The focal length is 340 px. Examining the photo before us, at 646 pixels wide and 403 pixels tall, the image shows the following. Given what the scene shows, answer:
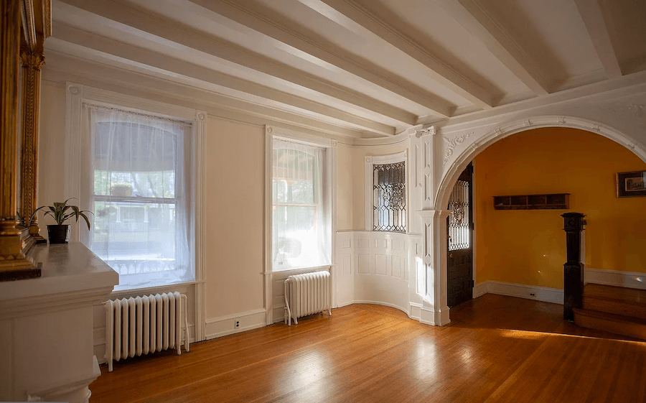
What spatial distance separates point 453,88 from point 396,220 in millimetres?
2617

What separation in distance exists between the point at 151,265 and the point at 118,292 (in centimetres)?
45

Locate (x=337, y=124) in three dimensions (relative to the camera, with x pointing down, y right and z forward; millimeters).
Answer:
(-1273, 244, 5637)

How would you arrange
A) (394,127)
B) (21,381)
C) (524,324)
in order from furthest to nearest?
(394,127) → (524,324) → (21,381)

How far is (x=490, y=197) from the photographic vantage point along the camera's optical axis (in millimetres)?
7156

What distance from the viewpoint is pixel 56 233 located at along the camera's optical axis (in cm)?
243

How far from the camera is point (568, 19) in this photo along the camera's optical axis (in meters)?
2.75

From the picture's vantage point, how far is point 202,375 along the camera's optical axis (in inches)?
132

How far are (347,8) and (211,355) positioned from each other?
3.70 m

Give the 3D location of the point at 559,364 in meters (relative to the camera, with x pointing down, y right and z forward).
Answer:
(1.74, 2.52, 3.63)

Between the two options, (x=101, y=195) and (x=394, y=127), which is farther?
(x=394, y=127)

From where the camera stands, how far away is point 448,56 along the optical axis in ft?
11.2

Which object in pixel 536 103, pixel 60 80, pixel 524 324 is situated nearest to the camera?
pixel 60 80

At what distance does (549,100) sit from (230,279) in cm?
458

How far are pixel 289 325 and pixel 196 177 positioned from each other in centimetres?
248

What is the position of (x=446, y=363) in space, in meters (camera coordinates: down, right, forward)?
(1.74, 1.33, 3.67)

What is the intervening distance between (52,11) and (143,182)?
1.86m

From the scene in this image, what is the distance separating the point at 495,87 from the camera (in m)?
4.24

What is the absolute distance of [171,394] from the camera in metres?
3.00

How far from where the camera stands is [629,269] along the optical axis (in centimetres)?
555

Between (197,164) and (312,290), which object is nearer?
(197,164)

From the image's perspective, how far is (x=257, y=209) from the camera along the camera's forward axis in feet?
15.9

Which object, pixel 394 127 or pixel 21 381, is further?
pixel 394 127
